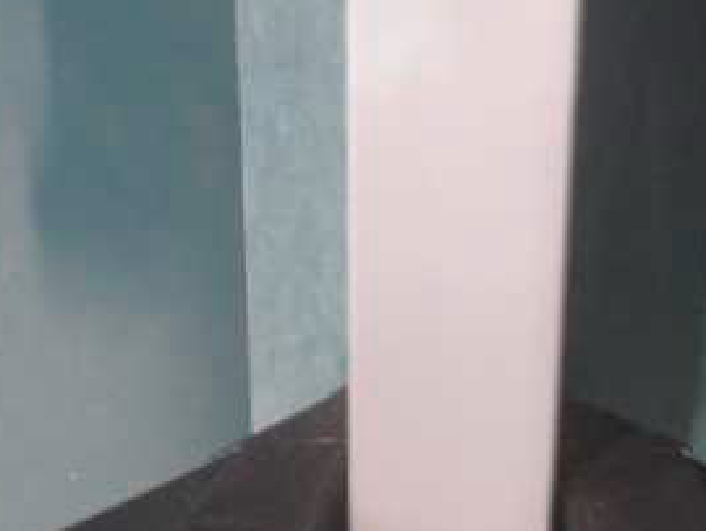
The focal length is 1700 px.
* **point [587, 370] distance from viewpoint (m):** 0.169
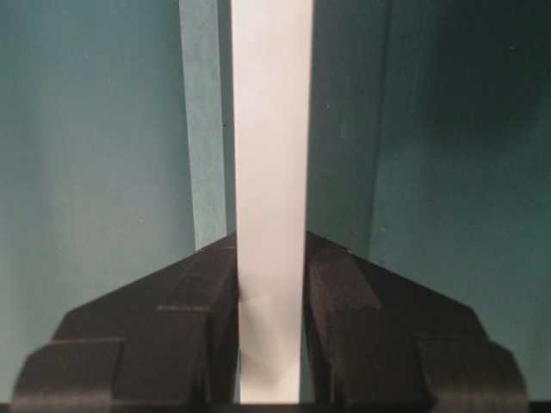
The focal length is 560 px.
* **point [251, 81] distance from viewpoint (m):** 0.105
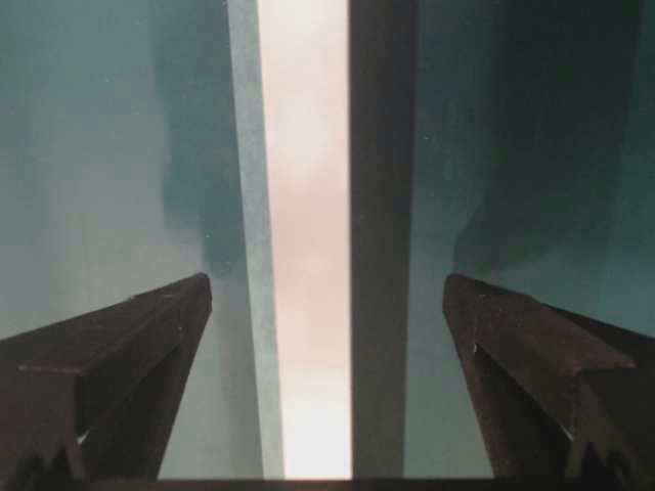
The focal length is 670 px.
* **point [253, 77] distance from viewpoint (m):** 0.162
